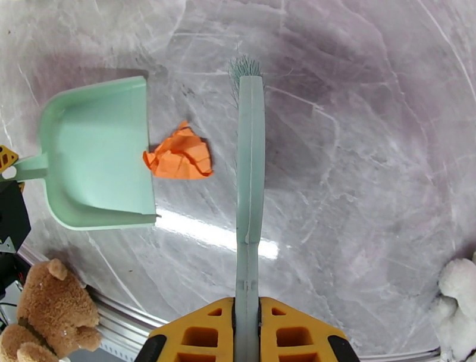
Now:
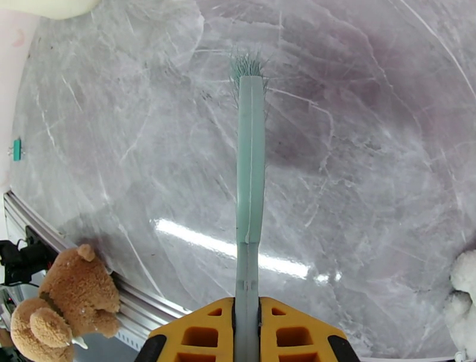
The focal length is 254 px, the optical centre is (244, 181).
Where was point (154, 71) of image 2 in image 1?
[123, 58]
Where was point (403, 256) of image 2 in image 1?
[397, 267]
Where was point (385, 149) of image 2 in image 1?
[391, 162]
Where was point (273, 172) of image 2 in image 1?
[269, 185]
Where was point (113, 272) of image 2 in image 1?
[87, 286]
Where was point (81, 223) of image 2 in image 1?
[48, 234]
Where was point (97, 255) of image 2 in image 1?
[69, 269]
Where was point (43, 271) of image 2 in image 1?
[16, 283]
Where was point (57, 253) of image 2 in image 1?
[28, 266]
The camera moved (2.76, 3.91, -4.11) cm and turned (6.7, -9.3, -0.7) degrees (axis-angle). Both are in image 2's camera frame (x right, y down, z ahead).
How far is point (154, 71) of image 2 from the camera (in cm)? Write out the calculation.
Match in image 1: (123, 58)
Lens distortion: too large to triangulate
Estimated depth ≈ 28.0 cm
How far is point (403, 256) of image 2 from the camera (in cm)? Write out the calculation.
Match in image 1: (397, 267)
Lens distortion: too large to triangulate
Estimated depth ≈ 22.9 cm
